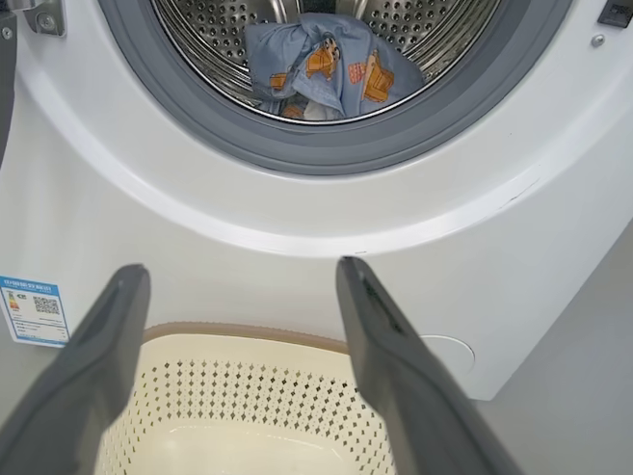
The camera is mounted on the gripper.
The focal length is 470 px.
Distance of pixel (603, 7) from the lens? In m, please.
0.311
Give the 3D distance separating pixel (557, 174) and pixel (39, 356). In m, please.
0.561
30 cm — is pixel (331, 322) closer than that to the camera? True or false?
False.
